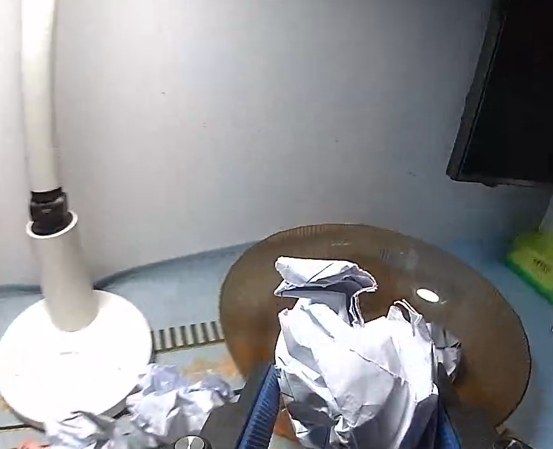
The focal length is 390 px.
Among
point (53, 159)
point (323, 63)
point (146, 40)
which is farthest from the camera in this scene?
point (323, 63)

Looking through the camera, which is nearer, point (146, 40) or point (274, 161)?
point (146, 40)

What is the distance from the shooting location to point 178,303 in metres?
0.389

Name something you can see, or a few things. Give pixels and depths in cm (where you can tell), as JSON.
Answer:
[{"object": "gold wire bowl", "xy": [496, 350]}, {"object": "crumpled paper ball", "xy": [360, 388], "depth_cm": 7.8}]

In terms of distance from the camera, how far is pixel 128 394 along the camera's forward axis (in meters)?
0.271

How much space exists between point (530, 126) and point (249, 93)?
290 mm

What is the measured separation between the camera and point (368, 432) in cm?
7.7

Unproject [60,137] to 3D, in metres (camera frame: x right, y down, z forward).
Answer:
(-0.202, -0.084, 0.317)

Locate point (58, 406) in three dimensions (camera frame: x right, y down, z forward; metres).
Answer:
(-0.178, 0.132, 0.249)

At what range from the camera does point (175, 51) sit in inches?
12.54

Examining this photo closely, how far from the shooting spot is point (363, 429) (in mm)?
77

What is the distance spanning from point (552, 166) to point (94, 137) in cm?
49.6

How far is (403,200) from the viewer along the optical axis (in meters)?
0.488

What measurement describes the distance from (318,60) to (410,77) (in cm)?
11.4

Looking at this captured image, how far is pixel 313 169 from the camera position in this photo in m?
0.425

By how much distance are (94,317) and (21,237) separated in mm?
120

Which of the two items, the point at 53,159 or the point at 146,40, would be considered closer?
the point at 53,159

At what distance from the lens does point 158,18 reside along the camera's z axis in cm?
29.7
